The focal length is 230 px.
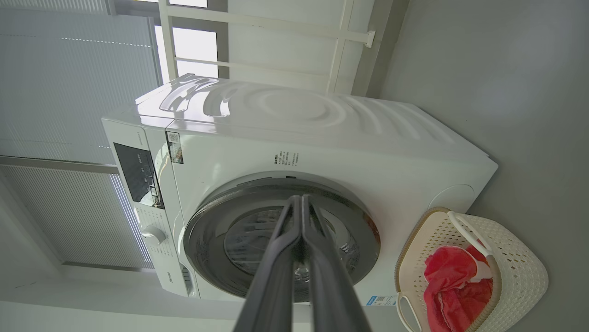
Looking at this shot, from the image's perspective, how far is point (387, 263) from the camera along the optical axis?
1.759ft

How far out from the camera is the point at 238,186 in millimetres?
414

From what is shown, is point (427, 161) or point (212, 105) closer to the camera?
point (427, 161)

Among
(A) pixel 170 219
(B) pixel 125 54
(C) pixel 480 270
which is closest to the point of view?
(C) pixel 480 270

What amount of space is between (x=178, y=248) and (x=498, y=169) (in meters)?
0.686

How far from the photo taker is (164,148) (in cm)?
38.6

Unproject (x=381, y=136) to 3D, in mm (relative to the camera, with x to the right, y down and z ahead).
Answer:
(177, -53, 449)

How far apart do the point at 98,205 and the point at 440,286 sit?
2199 millimetres

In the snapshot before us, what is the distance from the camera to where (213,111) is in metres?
0.467

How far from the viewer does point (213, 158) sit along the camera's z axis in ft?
1.306

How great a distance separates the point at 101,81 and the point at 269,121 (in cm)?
140.0

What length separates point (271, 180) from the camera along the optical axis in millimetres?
414

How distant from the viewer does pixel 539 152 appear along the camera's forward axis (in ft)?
1.116

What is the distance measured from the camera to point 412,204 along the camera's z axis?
1.465 ft

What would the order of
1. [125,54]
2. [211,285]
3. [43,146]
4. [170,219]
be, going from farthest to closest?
[43,146]
[125,54]
[211,285]
[170,219]

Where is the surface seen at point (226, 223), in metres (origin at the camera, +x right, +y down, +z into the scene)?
(-0.137, 0.124, 0.466)

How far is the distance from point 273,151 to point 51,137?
188.1cm

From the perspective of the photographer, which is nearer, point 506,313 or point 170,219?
point 506,313

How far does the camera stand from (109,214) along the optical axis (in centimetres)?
173.8

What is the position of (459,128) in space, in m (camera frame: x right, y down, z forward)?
(0.395, -0.081, 0.523)

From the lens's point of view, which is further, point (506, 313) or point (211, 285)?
point (211, 285)

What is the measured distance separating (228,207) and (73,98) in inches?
62.27

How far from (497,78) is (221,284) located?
2.492 feet
